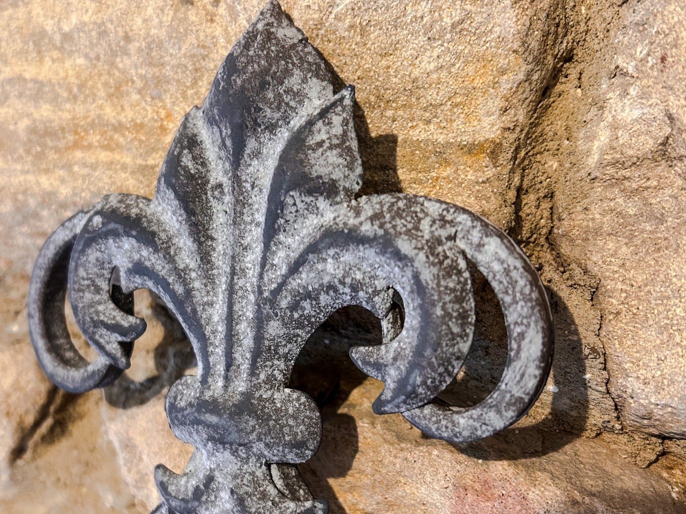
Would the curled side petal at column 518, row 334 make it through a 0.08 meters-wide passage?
Yes
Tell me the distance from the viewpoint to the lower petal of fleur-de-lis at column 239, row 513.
0.226 meters, roughly.
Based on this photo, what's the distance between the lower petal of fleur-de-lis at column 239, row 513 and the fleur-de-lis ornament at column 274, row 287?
Somewhere around 0.055 meters.
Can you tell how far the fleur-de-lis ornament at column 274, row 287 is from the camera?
Approximately 0.217 meters.
